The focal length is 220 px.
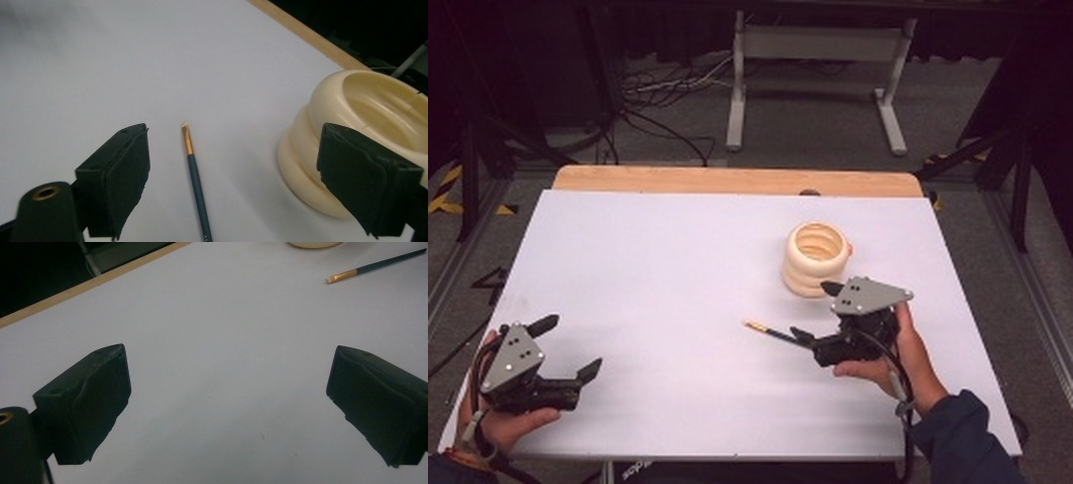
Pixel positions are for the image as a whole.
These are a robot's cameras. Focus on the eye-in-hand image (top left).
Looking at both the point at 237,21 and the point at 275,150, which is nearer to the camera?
the point at 275,150

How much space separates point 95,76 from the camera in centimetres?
25.8

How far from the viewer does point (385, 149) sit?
0.07 m

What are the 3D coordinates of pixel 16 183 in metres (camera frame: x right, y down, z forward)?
(-0.156, 0.049, 0.172)

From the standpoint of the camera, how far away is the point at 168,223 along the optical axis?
174 millimetres

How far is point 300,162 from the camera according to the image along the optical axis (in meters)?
0.19

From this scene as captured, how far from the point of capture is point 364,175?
70 millimetres

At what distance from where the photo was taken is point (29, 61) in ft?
0.83

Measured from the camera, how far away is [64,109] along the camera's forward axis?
223 mm

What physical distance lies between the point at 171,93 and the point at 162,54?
7.8 centimetres

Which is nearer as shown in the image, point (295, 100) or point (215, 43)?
point (295, 100)

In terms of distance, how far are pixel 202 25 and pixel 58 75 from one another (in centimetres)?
23.0

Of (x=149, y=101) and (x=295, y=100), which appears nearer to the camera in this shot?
(x=149, y=101)

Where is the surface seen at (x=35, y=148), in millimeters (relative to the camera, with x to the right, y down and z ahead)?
(-157, 25, 192)

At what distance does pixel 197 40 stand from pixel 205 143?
18.9 centimetres

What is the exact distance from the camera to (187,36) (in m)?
0.34

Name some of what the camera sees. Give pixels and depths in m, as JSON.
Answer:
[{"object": "paintbrush", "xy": [196, 178], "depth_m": 0.197}]

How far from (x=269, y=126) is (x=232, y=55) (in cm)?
13.5
